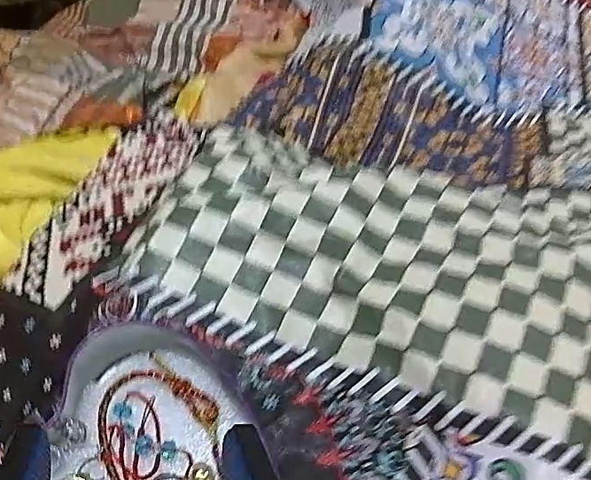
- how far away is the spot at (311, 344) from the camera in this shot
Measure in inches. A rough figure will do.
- 9 inches.
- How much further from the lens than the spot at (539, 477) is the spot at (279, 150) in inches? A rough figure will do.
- 6 inches.
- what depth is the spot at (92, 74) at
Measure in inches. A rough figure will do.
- 29 inches.
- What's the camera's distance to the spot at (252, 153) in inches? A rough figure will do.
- 12 inches.
